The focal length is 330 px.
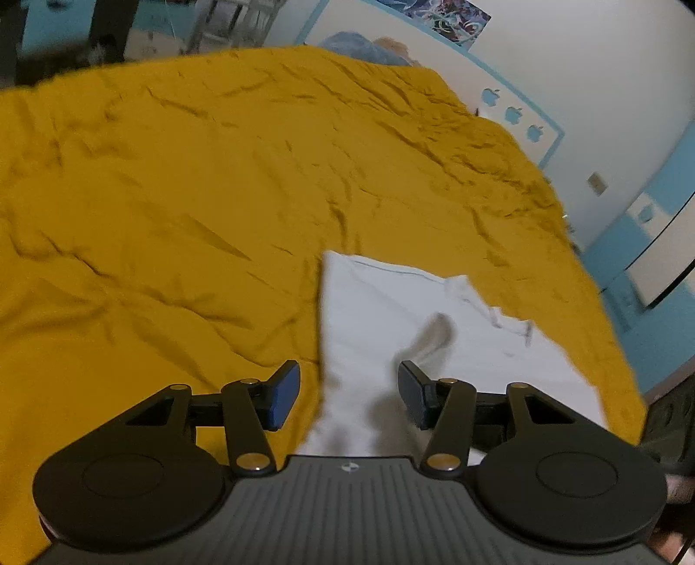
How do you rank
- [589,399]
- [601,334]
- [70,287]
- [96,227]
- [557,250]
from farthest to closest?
[557,250] > [601,334] > [589,399] > [96,227] > [70,287]

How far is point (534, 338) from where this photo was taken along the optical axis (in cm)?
44.7

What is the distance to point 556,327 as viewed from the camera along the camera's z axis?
1.695 feet

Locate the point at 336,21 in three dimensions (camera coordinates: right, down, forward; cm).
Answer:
(-6.1, -145.1, 129.3)

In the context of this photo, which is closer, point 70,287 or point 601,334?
point 70,287

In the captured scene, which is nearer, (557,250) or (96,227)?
(96,227)

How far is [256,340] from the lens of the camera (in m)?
0.229

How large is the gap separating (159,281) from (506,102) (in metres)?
1.880

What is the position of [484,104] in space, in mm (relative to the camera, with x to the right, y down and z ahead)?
(755, -1023, 1446)

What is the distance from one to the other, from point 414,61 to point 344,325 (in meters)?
1.698

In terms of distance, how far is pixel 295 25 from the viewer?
1.332 m

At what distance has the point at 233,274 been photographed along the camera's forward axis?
0.256 meters

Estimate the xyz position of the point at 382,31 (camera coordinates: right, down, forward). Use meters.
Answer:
(0.182, -1.374, 1.303)

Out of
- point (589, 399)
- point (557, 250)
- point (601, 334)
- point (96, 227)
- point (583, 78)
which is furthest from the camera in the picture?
point (583, 78)

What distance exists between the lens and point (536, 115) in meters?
1.402

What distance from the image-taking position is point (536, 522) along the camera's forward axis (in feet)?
0.127

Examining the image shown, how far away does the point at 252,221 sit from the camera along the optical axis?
0.311 metres

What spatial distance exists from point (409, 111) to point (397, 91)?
10.4 cm

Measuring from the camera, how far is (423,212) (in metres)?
0.549

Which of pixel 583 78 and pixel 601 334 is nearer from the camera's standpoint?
pixel 601 334

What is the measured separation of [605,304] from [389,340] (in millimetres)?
2011

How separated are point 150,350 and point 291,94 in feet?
2.382

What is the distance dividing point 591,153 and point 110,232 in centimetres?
226.1
